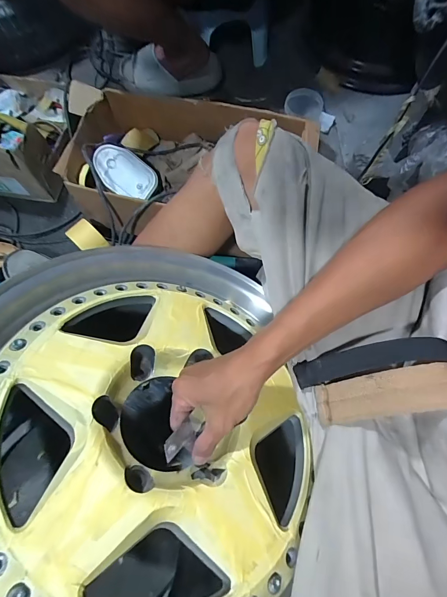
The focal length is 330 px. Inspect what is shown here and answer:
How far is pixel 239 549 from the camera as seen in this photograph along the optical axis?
0.308 meters

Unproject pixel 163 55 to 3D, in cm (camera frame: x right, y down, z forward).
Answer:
(-14.4, -58.3, 79.3)

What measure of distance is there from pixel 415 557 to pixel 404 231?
0.259m

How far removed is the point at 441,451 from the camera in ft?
0.908

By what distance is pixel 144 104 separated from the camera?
712mm

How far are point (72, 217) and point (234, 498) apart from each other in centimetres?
68.3

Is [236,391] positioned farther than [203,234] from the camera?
No

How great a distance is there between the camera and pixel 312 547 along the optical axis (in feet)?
0.855

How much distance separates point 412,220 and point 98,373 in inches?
13.34

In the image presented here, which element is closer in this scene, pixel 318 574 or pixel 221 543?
pixel 318 574

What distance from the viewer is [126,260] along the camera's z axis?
1.531 ft

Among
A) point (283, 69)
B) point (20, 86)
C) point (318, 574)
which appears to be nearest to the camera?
point (318, 574)

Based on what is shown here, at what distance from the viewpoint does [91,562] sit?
0.871ft

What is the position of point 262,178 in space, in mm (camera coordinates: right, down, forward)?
(45, -137, 379)

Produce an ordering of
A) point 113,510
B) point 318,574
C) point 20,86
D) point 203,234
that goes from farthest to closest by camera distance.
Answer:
1. point 20,86
2. point 203,234
3. point 113,510
4. point 318,574

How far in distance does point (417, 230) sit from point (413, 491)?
8.90 inches

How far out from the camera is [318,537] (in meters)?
0.265

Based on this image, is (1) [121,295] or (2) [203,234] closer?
(1) [121,295]

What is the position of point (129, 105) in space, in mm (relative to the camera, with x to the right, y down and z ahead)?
(-207, -423, 725)

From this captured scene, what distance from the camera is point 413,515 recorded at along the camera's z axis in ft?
0.882

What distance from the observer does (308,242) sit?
0.386 meters

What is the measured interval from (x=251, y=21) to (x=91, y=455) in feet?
3.103
